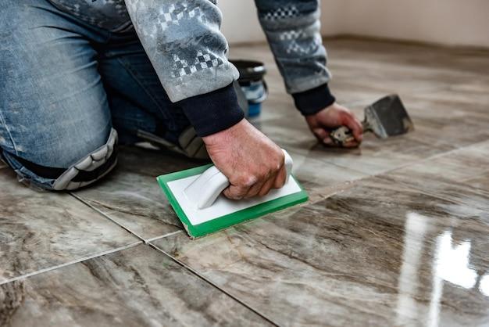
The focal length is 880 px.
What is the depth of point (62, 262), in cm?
132.5
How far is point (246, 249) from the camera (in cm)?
136.7
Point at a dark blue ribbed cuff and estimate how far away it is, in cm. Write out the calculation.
Position in the image: (212, 110)
Edge pixels: (186, 115), (239, 106)
Size in the image = √((239 - 186)² + (115 - 106)²) = 54 px
Actual size ≈ 8.3 cm
Distance = focal length × actual size / size in the image = 880 × 8.3 / 54 = 135.3 cm
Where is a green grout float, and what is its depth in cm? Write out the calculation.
Position in the image: (215, 205)
Edge pixels: (168, 199), (307, 197)
Size in the image = √((307 - 168)² + (199 - 197)²) = 139 px
Actual size ≈ 22.5 cm
Distance = focal length × actual size / size in the image = 880 × 22.5 / 139 = 142.4 cm
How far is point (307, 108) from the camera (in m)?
1.82
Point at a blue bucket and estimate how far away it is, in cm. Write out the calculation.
Position in the image: (252, 84)
Edge pixels: (248, 60), (258, 115)
Size in the image = √((258 - 248)² + (115 - 60)²) = 56 px
Actual size ≈ 13.4 cm
Distance = focal length × actual size / size in the image = 880 × 13.4 / 56 = 210.6 cm
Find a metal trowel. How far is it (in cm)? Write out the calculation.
Position in the image: (379, 121)
Edge pixels: (331, 138), (406, 111)
Size in the image = √((406 - 331)² + (138 - 111)²) = 80 px
Actual size ≈ 17.4 cm
Distance = focal length × actual size / size in the image = 880 × 17.4 / 80 = 191.4 cm
